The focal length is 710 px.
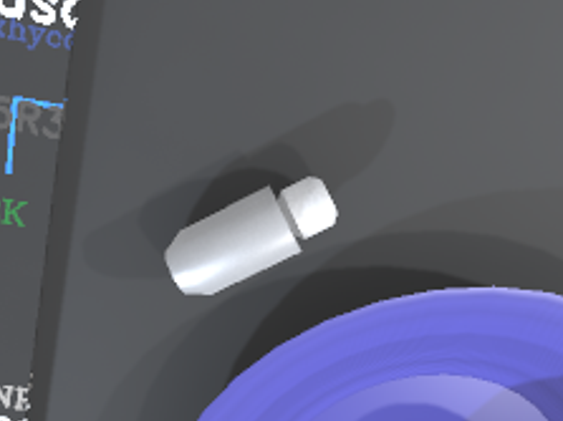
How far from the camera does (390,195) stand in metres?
0.23

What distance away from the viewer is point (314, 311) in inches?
9.53

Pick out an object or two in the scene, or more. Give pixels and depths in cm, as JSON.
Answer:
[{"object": "plate", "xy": [425, 374], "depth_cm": 25.3}, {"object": "plug", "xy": [248, 235], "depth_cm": 20.5}]

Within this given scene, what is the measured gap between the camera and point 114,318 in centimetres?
23.1

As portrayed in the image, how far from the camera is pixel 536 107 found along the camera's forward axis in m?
0.23

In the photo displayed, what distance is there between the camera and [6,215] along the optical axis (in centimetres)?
20.2

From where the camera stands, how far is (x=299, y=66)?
212mm

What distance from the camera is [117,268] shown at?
0.23 meters
